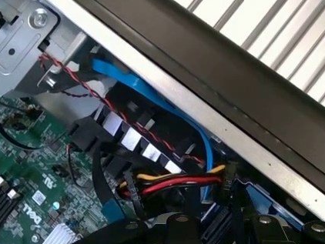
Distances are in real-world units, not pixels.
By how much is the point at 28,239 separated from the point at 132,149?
18.9cm

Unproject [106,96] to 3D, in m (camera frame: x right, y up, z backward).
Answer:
(-0.046, 0.021, -0.253)

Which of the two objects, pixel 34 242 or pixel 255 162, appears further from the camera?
pixel 34 242

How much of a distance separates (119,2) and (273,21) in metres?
0.22

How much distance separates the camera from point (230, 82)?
0.16 m

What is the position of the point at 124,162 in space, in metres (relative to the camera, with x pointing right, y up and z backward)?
(-0.030, -0.033, -0.249)

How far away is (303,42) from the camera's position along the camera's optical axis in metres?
0.32

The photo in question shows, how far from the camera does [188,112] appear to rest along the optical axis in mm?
164

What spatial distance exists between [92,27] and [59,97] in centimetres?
20.2

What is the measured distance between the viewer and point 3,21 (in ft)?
0.93

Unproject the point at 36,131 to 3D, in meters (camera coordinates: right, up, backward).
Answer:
(-0.142, -0.011, -0.359)

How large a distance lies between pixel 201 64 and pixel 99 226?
0.23m

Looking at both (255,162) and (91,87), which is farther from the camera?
(91,87)

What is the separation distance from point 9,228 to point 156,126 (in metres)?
0.23

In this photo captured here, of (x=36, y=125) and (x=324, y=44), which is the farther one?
(x=36, y=125)

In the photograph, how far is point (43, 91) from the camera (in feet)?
1.00

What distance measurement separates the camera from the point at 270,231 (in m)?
0.10

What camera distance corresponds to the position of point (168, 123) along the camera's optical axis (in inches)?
9.25

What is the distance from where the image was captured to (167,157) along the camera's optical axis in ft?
0.77

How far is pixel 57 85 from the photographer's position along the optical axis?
0.668 feet

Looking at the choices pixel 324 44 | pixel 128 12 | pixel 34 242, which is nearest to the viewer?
pixel 128 12

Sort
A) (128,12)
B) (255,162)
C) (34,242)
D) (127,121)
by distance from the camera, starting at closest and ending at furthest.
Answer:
(255,162)
(128,12)
(127,121)
(34,242)

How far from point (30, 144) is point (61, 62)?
0.20 m
